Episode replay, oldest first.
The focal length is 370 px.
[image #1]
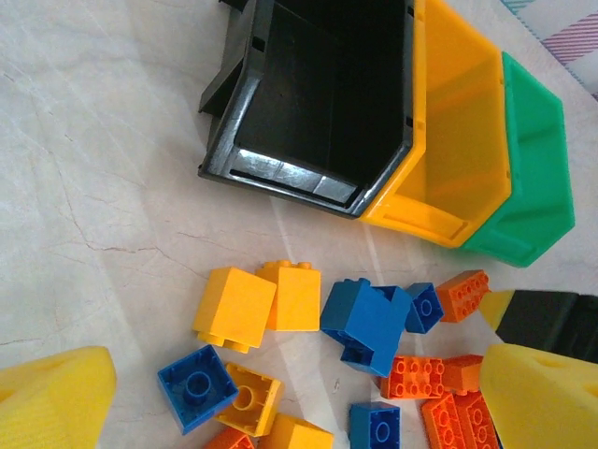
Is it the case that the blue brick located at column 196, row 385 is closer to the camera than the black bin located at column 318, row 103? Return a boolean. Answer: true
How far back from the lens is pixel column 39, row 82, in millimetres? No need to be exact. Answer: 196
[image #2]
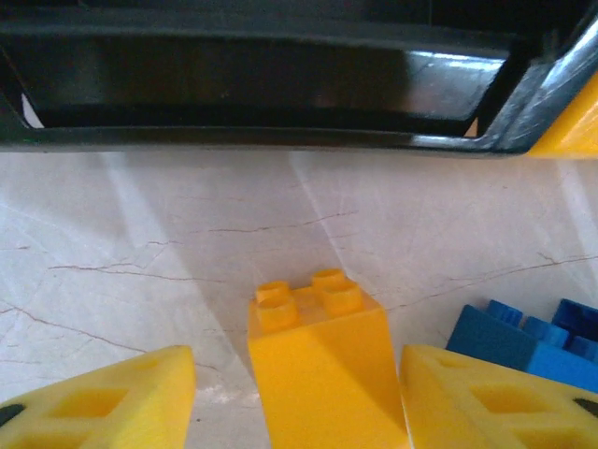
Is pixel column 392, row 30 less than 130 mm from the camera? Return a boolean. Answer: true
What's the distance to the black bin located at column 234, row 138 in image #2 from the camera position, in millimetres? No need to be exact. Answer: 78
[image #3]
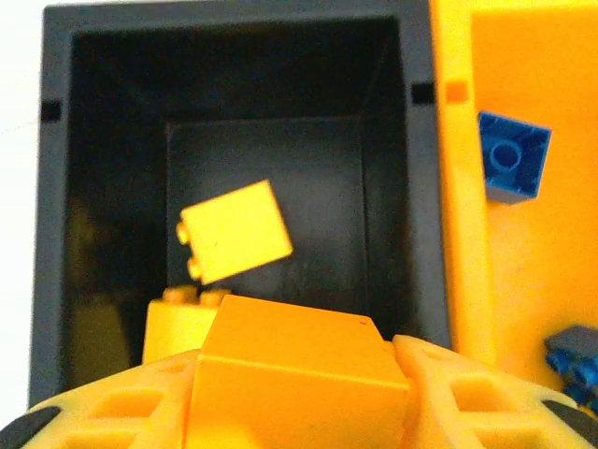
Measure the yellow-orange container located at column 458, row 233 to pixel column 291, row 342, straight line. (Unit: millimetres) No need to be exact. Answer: 59
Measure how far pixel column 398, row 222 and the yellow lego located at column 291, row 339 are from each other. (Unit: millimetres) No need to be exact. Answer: 62
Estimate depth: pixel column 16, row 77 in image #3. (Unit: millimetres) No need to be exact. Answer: 197
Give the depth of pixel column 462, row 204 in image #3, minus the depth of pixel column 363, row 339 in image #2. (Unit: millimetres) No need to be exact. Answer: 20
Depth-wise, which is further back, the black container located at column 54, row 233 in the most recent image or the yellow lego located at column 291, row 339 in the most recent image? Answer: black container
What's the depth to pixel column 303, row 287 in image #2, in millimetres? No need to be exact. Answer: 111
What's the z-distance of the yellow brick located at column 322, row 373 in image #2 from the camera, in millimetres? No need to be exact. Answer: 81
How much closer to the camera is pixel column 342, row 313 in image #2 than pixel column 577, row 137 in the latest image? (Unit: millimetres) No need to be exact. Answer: 95
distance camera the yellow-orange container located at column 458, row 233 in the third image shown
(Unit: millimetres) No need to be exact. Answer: 101
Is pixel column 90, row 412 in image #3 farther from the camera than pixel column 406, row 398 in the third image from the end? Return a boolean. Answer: false
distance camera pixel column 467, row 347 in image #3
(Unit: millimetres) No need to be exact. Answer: 98
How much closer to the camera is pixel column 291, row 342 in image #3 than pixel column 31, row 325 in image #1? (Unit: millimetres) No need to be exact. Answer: 107
